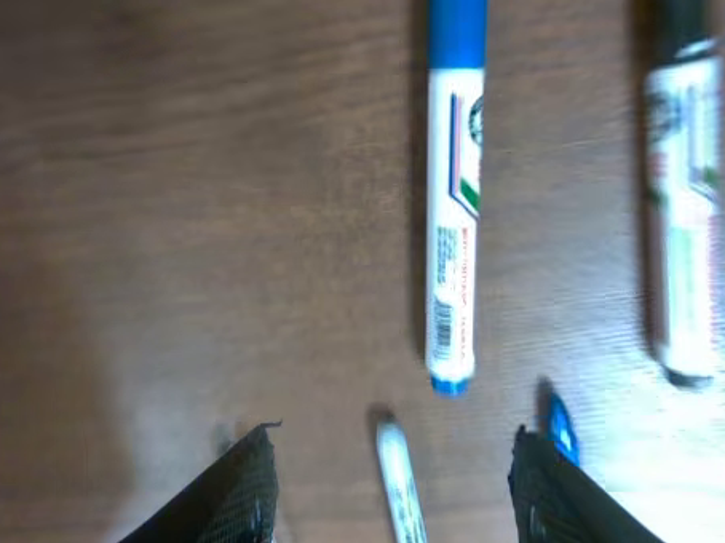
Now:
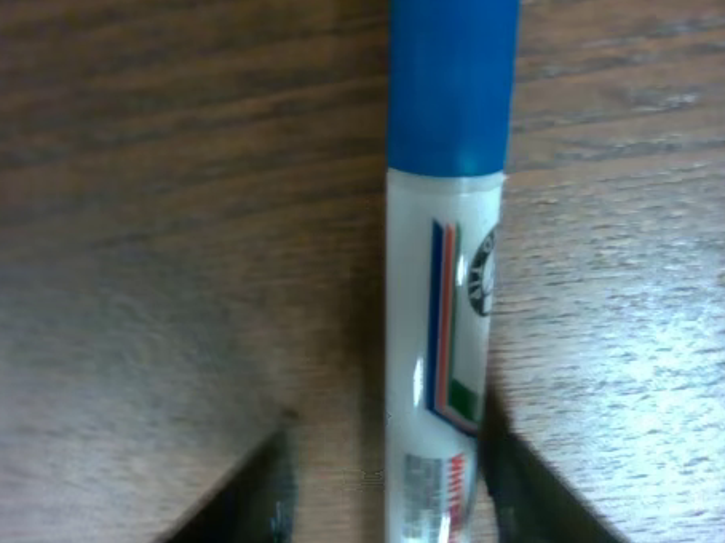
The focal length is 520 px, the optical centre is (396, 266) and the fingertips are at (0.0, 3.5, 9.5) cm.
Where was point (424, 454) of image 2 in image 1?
[447, 225]
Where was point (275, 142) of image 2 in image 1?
[371, 66]
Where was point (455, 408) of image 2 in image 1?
[464, 195]
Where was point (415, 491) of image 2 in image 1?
[443, 250]
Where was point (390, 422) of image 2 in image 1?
[429, 207]
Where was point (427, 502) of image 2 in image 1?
[450, 257]
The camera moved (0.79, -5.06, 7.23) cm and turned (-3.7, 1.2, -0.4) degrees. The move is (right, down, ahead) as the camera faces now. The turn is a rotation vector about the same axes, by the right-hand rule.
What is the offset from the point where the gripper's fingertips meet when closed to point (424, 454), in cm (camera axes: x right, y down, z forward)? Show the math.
Same point in image 1: (447, 225)
Lens distortion: small
Corrected for the turn = (447, 225) rotated by (3.7, -1.2, 0.4) degrees = (437, 191)
Shift in y = 191 - 454 = -263 px
Pixels from centre = 191 - 266 = -75 px
Depth = (focal length * move down - pixels from centre * move ahead) / shift = (520 * (-5.06) - (-75) * 7.23) / (-263) = (-2631.2 - (-542.25)) / (-263) = -2088.95 / (-263) = 7.9 cm
Right of the camera = (x - centre x) * depth / focal length = (424 - 396) * 7.9 / 520 = 0.4 cm
Down from the camera = (y - centre y) * depth / focal length = (454 - 266) * 7.9 / 520 = 2.9 cm
From the fingertips = (right, down, depth) - fingertips = (0.4, 2.9, 7.9) - (0.0, 3.5, 9.5) = (0.4, -0.6, -1.6) cm
If I closed now, would that point be between the fingertips? maybe
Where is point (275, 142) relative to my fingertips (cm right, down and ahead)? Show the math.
Same point in image 1: (371, 66)
Lens distortion: small
Corrected for the turn = (371, 66) rotated by (3.7, -1.2, 0.4) degrees = (361, 26)
Shift in y = 26 - 142 = -116 px
Pixels from centre = 26 - 266 = -240 px
Depth = (focal length * move down - pixels from centre * move ahead) / shift = (520 * (-5.06) - (-240) * 7.23) / (-116) = (-2631.2 - (-1735.2)) / (-116) = -896 / (-116) = 7.7 cm
Right of the camera = (x - centre x) * depth / focal length = (275 - 396) * 7.7 / 520 = -1.8 cm
Down from the camera = (y - centre y) * depth / focal length = (142 - 266) * 7.7 / 520 = -1.8 cm
From the fingertips = (right, down, depth) - fingertips = (-1.8, -1.8, 7.7) - (0.0, 3.5, 9.5) = (-1.8, -5.3, -1.8) cm
If I closed now, would that point be between the fingertips? no
